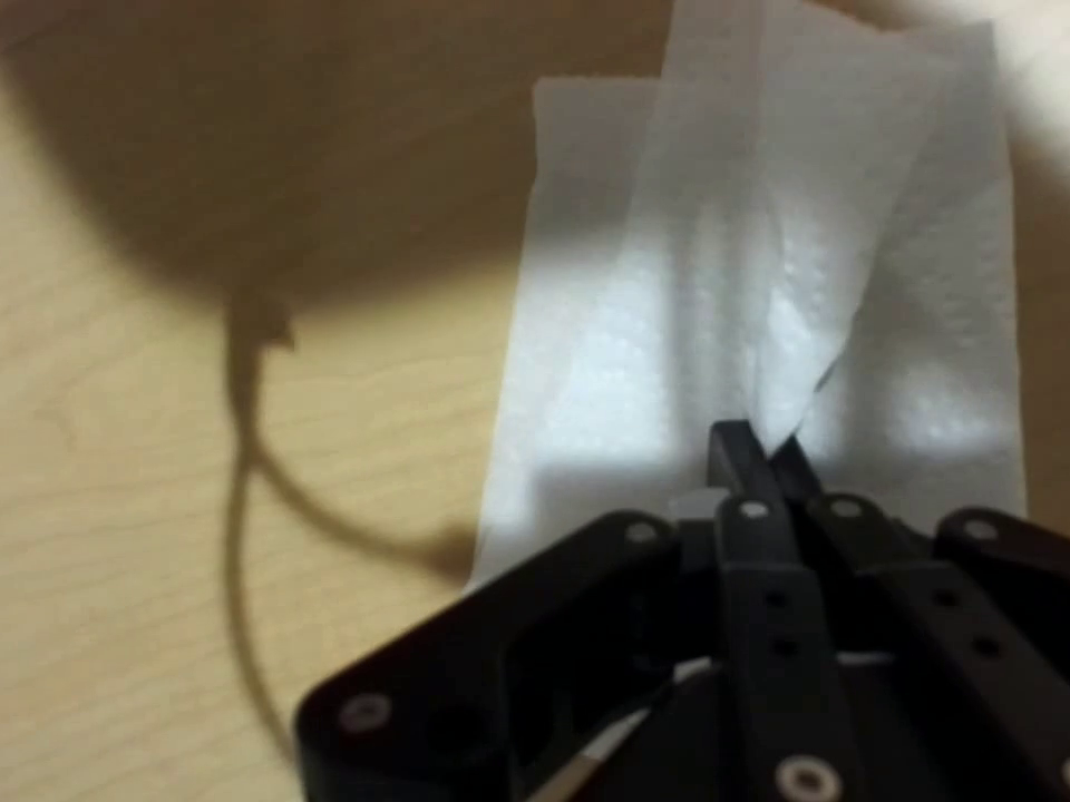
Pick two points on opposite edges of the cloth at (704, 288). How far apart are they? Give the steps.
True span ≈ 10.4 cm
Edge pixels: (516, 297), (1013, 274)
Span in pixels = √((1013 - 516)² + (297 - 274)²) = 498 px
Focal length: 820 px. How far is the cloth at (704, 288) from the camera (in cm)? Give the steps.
Depth = focal length × true span / span in pixels = 820 × 10.4 / 498 = 17.1 cm
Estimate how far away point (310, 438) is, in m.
0.206
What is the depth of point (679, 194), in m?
0.174
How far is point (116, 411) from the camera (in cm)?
22.2
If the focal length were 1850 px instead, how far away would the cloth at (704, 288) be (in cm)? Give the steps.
Depth = focal length × true span / span in pixels = 1850 × 10.4 / 498 = 38.6 cm
